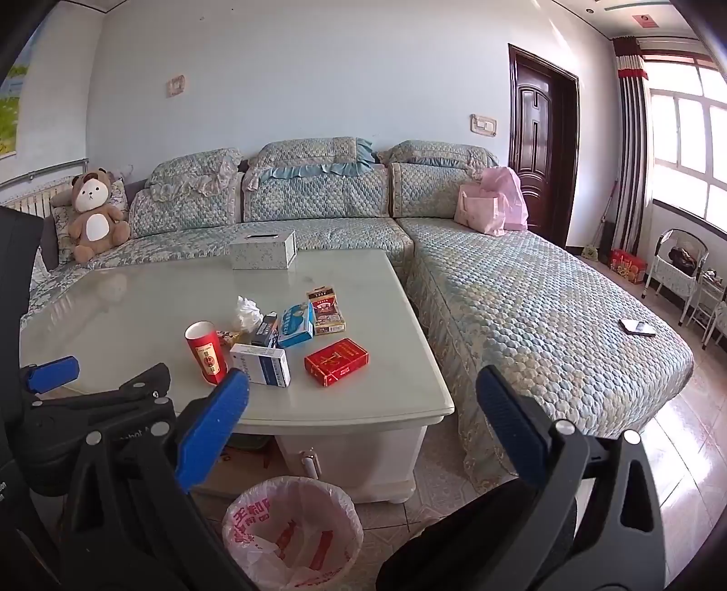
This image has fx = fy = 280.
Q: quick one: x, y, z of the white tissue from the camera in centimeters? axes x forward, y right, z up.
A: (52.2, -23.0, -5.0)
